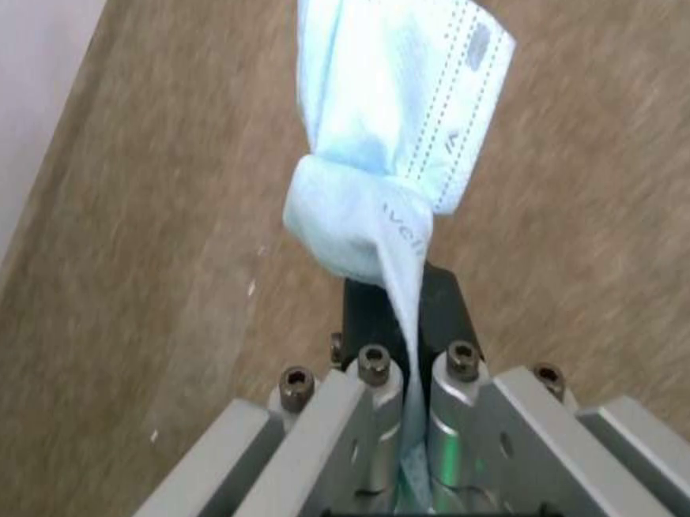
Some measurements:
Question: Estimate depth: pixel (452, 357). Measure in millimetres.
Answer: 95 millimetres.

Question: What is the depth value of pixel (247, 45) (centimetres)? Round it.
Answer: 31 centimetres.

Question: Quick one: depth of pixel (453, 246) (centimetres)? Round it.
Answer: 24 centimetres.

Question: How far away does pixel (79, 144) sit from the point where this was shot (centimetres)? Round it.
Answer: 33 centimetres.

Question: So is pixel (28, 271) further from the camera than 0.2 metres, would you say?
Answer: Yes.

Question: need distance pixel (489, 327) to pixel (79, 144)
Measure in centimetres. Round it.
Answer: 34 centimetres.

